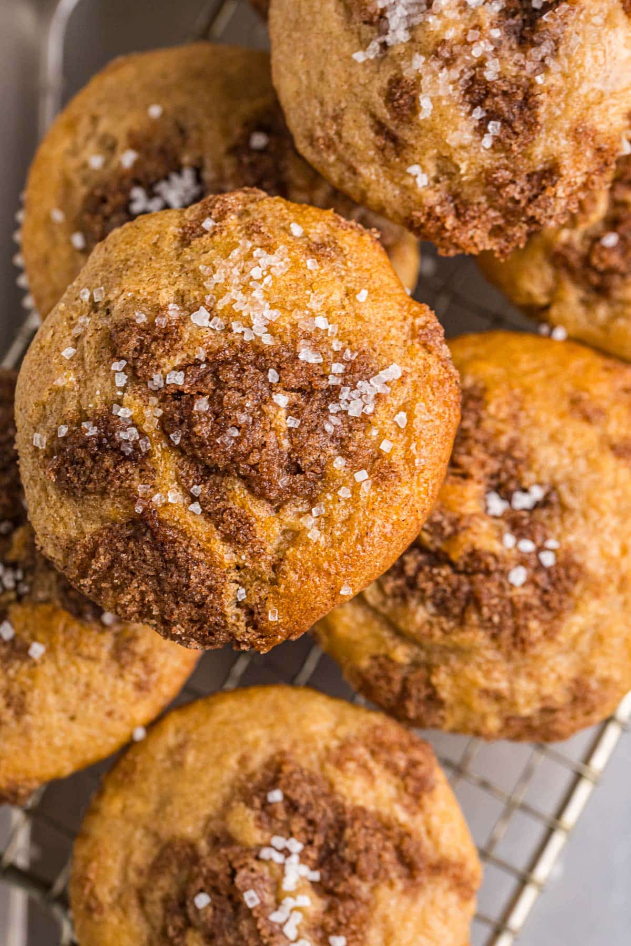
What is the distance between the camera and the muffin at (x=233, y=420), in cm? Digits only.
22.8
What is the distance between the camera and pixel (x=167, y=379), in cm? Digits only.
23.0
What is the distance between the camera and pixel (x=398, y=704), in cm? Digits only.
28.7
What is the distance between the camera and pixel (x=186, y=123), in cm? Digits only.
28.6
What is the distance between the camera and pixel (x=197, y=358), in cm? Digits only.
23.1
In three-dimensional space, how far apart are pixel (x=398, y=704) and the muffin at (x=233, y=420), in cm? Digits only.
8.7
